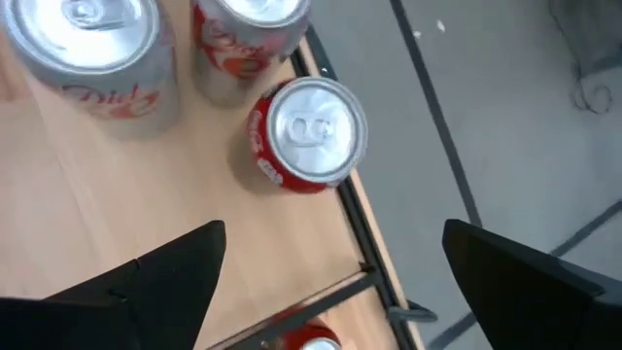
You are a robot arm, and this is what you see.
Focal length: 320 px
Aligning with the silver can seen at (93, 45). Lateral correction? Vertical correction in cm?
Answer: Slide 10.0 centimetres left and 6.1 centimetres up.
How far must the end effector move forward until its tips are level with the silver can seen at (93, 45) in cm?
Answer: Roughly 4.5 centimetres ahead of the tips.
